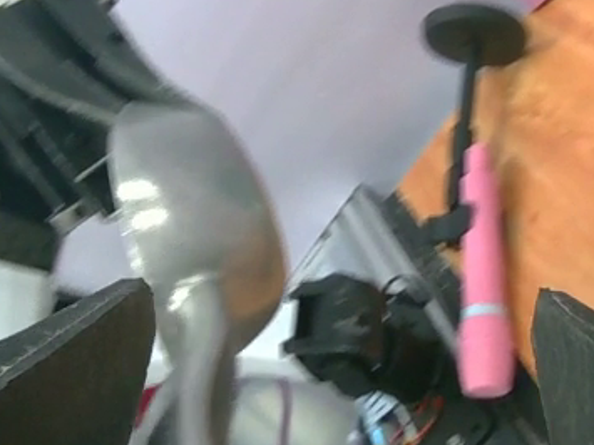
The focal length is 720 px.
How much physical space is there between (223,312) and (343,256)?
2.238ft

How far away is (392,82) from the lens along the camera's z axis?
83.4cm

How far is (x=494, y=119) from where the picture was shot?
729 mm

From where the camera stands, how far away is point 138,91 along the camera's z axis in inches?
11.47

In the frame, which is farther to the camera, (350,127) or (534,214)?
(350,127)

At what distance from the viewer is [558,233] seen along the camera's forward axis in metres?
0.59

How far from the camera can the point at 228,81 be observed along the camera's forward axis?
2.614 feet

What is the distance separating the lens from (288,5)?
76.4 cm

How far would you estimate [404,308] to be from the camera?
2.279 feet

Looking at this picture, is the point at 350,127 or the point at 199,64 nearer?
the point at 199,64

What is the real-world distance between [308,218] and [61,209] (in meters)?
0.59

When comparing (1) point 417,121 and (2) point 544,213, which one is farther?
(1) point 417,121

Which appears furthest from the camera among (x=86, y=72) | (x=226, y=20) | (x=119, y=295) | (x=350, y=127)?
(x=350, y=127)

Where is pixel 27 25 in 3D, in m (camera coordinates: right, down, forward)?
(-0.112, -0.083, 0.311)

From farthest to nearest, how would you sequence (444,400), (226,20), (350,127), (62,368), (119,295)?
(350,127) > (226,20) > (444,400) > (119,295) > (62,368)

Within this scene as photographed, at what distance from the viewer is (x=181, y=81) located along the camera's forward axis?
787 millimetres

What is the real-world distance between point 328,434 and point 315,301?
215 mm

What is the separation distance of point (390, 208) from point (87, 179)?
549 millimetres

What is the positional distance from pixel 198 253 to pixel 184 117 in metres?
0.06

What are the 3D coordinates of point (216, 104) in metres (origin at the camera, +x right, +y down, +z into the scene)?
(-0.086, -0.131, 0.807)

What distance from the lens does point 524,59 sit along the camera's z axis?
2.382ft

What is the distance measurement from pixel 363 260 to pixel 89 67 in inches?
21.66

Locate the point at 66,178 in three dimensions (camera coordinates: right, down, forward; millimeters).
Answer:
(-101, -20, 330)
